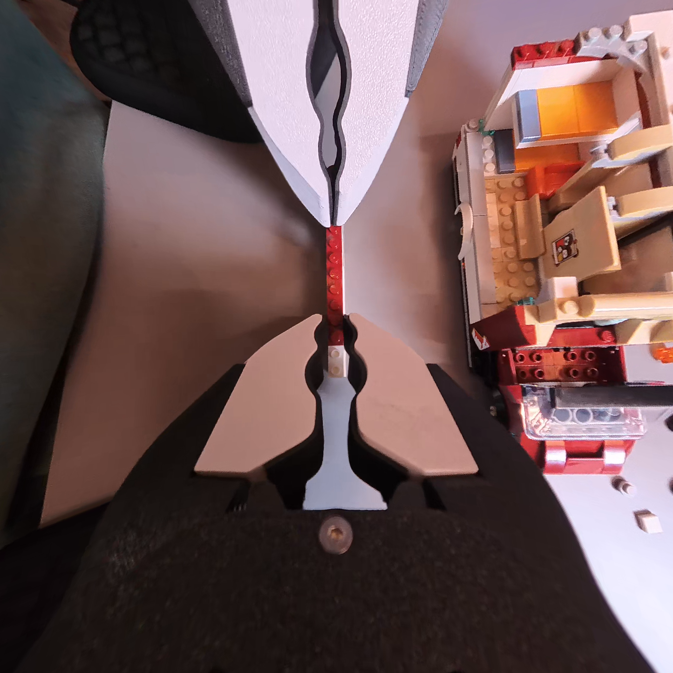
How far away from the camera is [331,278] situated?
0.145m

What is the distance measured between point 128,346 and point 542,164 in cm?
26.8

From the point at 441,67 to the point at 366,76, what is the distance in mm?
139

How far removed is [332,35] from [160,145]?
162 mm

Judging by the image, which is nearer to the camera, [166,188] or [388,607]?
[388,607]

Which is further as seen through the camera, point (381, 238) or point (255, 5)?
point (381, 238)

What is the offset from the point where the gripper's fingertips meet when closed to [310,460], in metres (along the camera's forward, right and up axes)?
(-0.073, -0.006, -0.040)

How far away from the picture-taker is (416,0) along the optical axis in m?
0.091

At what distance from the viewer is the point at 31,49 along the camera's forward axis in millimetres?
188

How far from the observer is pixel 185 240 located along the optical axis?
192 millimetres

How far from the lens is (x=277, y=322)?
0.592 feet

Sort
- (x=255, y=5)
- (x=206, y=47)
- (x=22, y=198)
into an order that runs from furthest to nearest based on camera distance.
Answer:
(x=206, y=47) > (x=22, y=198) > (x=255, y=5)

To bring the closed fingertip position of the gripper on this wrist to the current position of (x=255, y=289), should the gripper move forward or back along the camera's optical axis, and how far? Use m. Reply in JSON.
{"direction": "forward", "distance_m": 0.040}

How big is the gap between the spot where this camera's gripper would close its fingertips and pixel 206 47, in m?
0.204

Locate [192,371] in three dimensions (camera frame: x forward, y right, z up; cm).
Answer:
(18.1, -9.2, -2.2)

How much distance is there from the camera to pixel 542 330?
0.115 m

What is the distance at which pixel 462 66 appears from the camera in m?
0.189

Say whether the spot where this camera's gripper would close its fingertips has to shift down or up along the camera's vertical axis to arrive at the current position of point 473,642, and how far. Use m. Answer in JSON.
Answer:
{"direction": "down", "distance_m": 0.050}

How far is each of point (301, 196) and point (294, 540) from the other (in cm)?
13.2

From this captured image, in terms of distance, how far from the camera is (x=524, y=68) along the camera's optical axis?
123mm

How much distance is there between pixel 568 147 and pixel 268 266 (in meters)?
0.180

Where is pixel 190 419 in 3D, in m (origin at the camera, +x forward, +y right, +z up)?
(0.076, -0.039, -0.022)

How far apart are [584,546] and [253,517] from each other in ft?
0.645

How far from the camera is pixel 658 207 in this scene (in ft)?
0.341

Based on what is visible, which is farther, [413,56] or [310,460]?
[413,56]

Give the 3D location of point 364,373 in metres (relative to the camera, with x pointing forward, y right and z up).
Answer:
(0.092, 0.009, -0.012)

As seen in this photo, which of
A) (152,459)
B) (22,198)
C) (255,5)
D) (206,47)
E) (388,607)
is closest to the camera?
(388,607)
